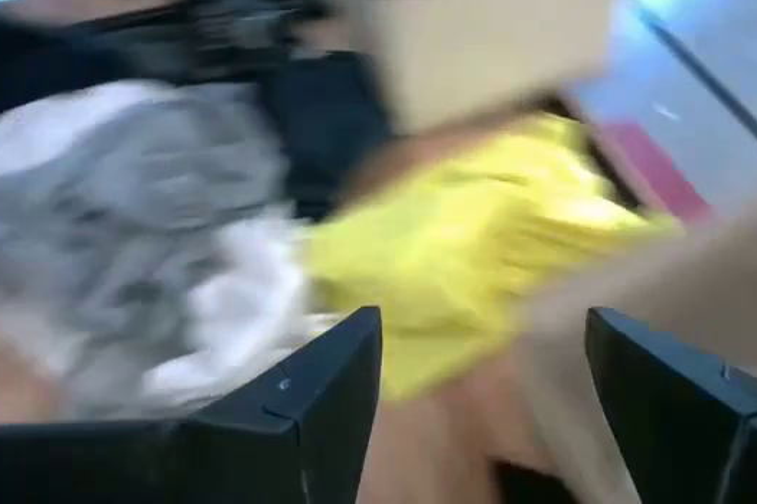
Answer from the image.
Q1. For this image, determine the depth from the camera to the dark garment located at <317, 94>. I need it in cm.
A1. The camera sees the dark garment located at <317, 94> at a depth of 48.2 cm.

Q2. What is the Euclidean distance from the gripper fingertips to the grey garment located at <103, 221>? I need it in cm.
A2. The distance from the fingertips to the grey garment located at <103, 221> is 43.5 cm.

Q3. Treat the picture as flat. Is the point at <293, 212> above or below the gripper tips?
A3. In the picture, the point at <293, 212> is above the gripper tips.

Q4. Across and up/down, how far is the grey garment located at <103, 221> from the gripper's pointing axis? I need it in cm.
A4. To center the grey garment located at <103, 221> on the tool axis, the gripper moves 31.6 cm left and 6.7 cm down.

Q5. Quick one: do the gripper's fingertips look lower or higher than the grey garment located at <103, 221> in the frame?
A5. The gripper's fingertips are lower in the frame.

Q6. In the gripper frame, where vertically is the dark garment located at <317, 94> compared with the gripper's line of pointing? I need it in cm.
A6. The vertical component of the dark garment located at <317, 94>'s offset from the gripper axis, in the wrist image, is 3.3 cm up.

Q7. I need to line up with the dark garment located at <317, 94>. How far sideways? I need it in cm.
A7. The lateral shift required before the jaws line up with the dark garment located at <317, 94> is 14.8 cm left.

